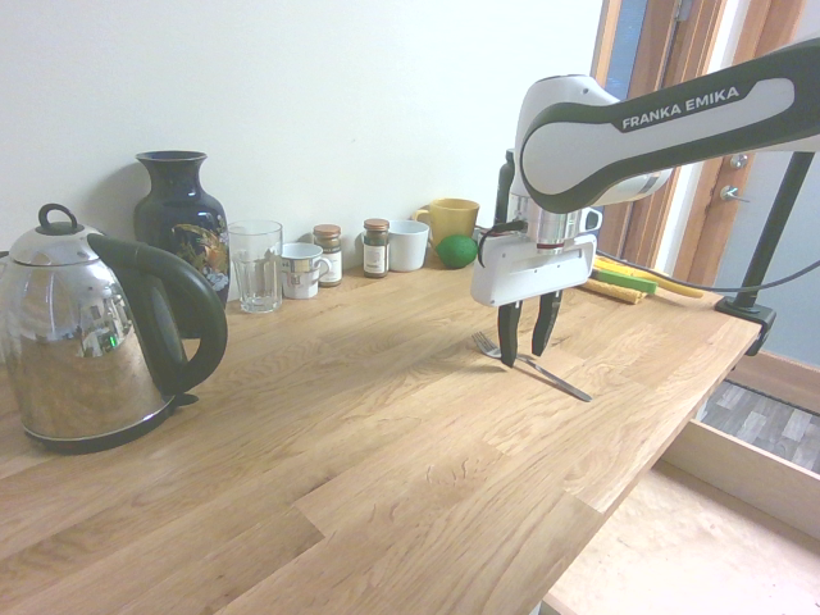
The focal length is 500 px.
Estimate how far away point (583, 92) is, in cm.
53.0
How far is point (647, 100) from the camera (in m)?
0.396
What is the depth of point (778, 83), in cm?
34.2
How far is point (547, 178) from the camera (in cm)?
45.7
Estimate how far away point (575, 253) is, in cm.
66.1
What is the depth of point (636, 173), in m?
0.421
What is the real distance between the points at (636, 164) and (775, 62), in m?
0.107
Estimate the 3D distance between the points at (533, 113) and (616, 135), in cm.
16.1
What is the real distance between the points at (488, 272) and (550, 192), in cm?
13.7
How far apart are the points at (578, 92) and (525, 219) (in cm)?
14.4
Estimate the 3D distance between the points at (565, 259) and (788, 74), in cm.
33.0
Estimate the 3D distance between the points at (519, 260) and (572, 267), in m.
0.105
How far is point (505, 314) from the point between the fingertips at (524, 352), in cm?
8.6
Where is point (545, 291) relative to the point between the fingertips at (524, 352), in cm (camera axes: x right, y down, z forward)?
2.6, -8.4, -0.9
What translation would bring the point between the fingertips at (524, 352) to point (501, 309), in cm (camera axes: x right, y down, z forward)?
-4.2, -6.0, -5.3
